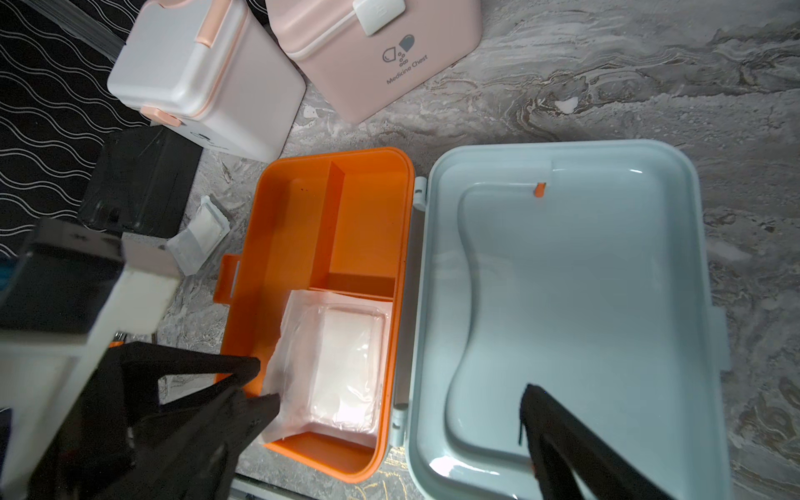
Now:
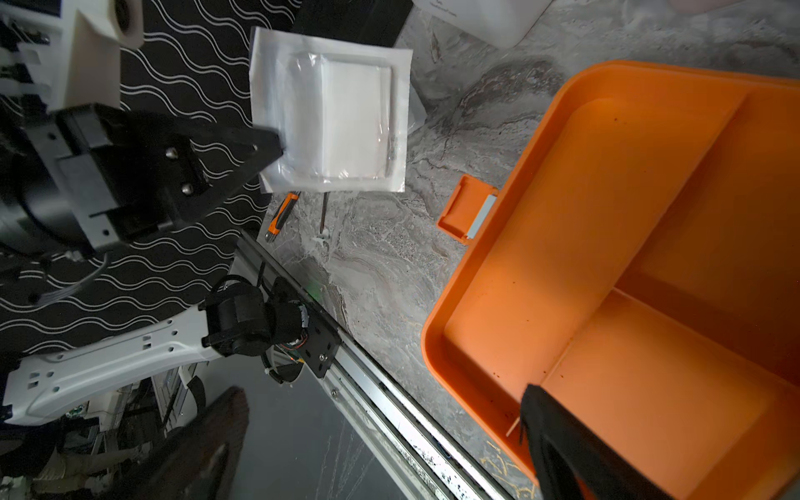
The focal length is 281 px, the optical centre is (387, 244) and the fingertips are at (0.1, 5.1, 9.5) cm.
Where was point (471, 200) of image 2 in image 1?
[230, 271]
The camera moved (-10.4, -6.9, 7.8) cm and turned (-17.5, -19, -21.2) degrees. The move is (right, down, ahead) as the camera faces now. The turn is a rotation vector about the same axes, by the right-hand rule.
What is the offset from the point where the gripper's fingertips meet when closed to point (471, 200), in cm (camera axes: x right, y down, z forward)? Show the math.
Match in image 1: (230, 271)
Lens distortion: small
Without the rotation = (230, 271) rotated by (17.5, 19, 21.2) degrees = (347, 149)
Parallax in x = 347 - 471 = -124 px
Pixels from centre = 347 - 387 = -40 px
Depth = (focal length * move right - pixels from centre * move ahead) / parallax = (281 * (-10.4) - (-40) * 7.8) / (-124) = (-2922.4 - (-312)) / (-124) = -2610.4 / (-124) = 21.1 cm
Right of the camera ~ 6.3 cm
Down from the camera ~ -3.1 cm
From the fingertips = (right, down, depth) - fingertips = (6.3, -3.1, 21.1) - (0.1, 5.1, 9.5) = (6.2, -8.2, 11.6) cm
If I closed now, would that point be between the fingertips? no
